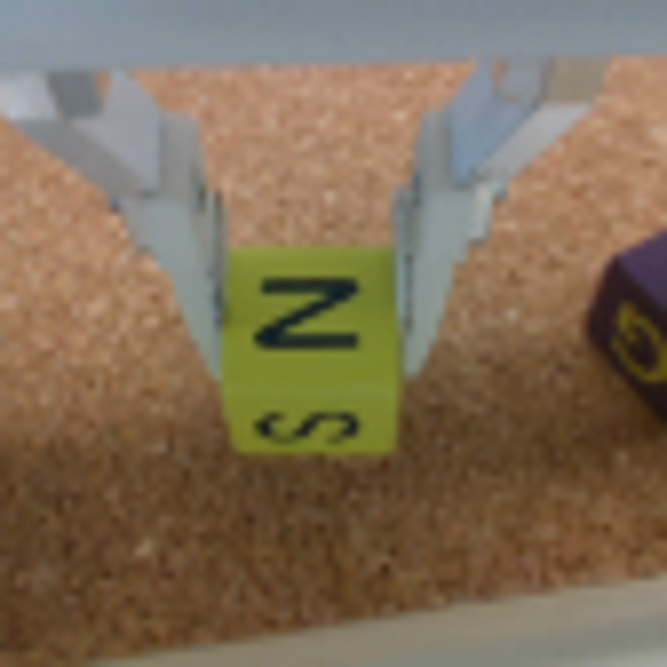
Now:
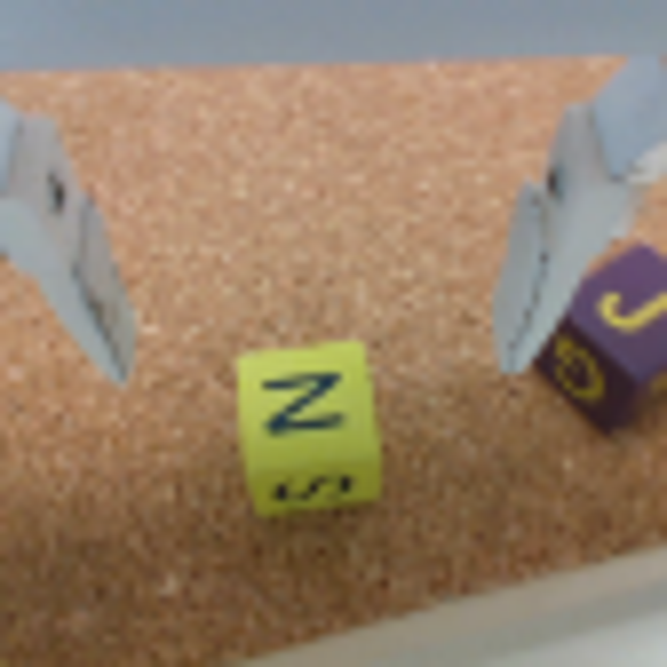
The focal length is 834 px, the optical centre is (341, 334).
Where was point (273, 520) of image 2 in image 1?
[271, 488]
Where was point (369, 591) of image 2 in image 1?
[369, 580]
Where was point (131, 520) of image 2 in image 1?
[111, 471]
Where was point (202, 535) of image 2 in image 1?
[187, 497]
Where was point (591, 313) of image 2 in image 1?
[665, 277]
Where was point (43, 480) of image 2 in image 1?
[23, 419]
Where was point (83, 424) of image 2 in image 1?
[74, 363]
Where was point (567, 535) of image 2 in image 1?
[614, 541]
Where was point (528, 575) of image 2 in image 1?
[560, 584]
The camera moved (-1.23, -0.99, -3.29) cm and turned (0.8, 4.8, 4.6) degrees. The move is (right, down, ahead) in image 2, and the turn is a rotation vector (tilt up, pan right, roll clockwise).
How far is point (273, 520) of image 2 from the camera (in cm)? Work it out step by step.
Same point in image 1: (271, 488)
Lens distortion: small
Corrected for the turn = (271, 488) rotated by (-0.8, -4.8, -4.6) degrees = (213, 510)
Parallax in x = 213 - 273 = -60 px
Pixels from centre = 213 - 341 = -128 px
Depth = (focal length * move right - pixels from centre * move ahead) / parallax = (834 * (-1.23) - (-128) * (-3.29)) / (-60) = (-1025.82 - 421.12) / (-60) = -1446.94 / (-60) = 24.1 cm
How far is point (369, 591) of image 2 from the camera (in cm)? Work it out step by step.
Same point in image 1: (369, 580)
Lens distortion: small
Corrected for the turn = (369, 580) rotated by (-0.8, -4.8, -4.6) degrees = (319, 592)
Parallax in x = 319 - 369 = -50 px
Pixels from centre = 319 - 341 = -22 px
Depth = (focal length * move right - pixels from centre * move ahead) / parallax = (834 * (-1.23) - (-22) * (-3.29)) / (-50) = (-1025.82 - 72.38) / (-50) = -1098.2 / (-50) = 22.0 cm
